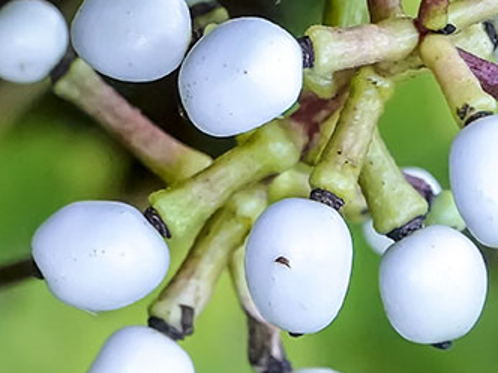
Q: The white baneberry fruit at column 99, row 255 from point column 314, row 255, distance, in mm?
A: Best guess: 14 mm.
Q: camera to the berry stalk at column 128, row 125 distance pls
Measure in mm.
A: Maybe 136 mm.
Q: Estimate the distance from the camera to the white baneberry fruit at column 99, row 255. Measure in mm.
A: Roughly 123 mm from the viewpoint.
